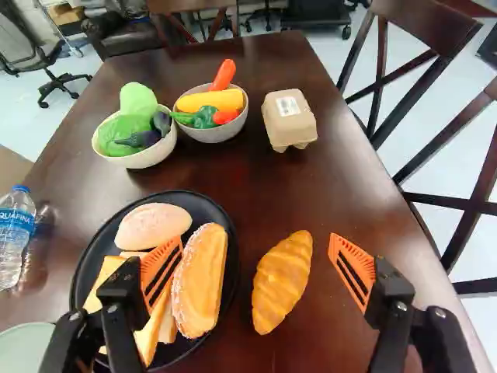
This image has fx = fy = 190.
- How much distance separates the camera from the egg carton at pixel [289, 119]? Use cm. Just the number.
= 36
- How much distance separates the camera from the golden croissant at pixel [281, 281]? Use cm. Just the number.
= 23
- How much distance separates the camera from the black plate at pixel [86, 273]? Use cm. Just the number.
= 28
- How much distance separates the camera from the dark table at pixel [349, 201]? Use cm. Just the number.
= 33
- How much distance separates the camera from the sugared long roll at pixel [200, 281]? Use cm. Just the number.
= 22
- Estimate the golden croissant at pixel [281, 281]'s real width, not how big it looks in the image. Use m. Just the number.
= 0.06
